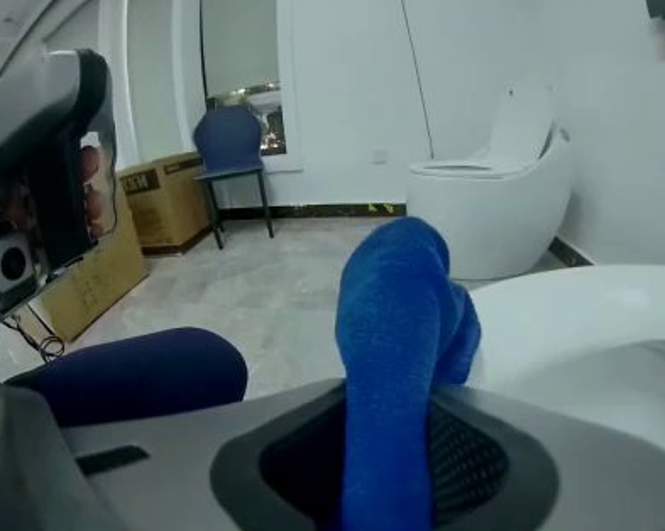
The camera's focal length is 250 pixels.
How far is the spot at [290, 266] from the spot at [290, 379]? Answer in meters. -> 0.637 m.
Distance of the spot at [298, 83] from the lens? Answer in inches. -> 56.7 in.
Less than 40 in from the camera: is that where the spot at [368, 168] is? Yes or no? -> No.
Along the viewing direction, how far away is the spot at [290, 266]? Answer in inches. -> 47.1 in.
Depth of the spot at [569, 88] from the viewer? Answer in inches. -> 26.9 in.
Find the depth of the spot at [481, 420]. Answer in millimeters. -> 62 mm.
